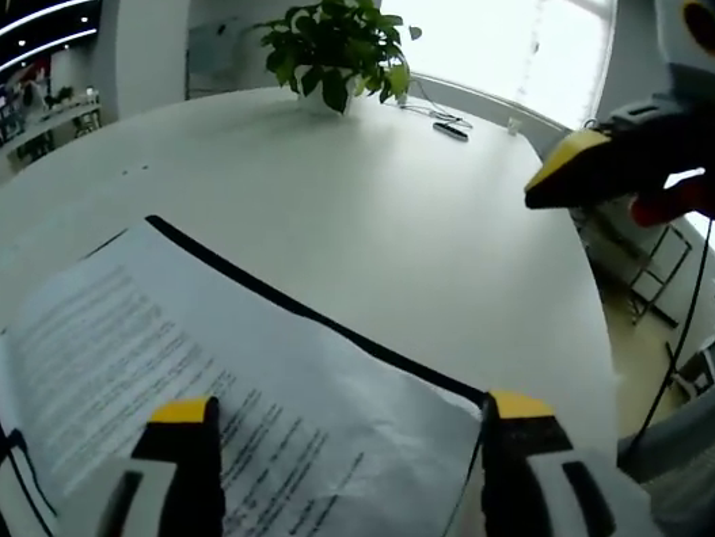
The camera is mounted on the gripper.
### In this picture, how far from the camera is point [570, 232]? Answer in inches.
Approximately 14.0in

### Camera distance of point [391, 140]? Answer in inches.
Approximately 20.4in

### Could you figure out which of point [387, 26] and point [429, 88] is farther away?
Point [429, 88]

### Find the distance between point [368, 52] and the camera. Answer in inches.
Approximately 17.6in

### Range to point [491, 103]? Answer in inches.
Approximately 65.4in

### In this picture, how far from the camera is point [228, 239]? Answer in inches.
Approximately 8.5in

